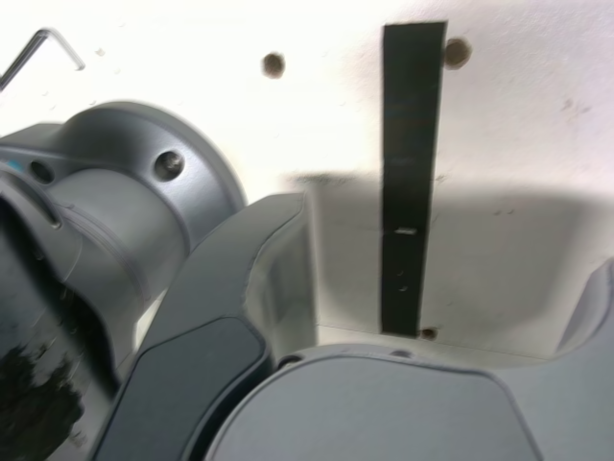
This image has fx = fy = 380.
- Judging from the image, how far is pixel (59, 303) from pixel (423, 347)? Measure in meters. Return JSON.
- {"estimate_m": 0.171}
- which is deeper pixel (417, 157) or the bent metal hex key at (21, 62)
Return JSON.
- {"estimate": "bent metal hex key at (21, 62)"}
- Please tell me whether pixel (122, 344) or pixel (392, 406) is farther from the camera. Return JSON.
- {"estimate": "pixel (122, 344)"}
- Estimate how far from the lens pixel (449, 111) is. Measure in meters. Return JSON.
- {"estimate_m": 0.132}
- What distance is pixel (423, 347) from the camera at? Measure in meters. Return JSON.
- {"estimate_m": 0.203}
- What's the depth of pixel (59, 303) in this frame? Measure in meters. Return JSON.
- {"estimate_m": 0.113}
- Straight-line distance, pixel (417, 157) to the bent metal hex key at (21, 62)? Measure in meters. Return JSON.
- {"estimate_m": 0.181}
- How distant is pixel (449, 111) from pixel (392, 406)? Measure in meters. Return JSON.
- {"estimate_m": 0.111}
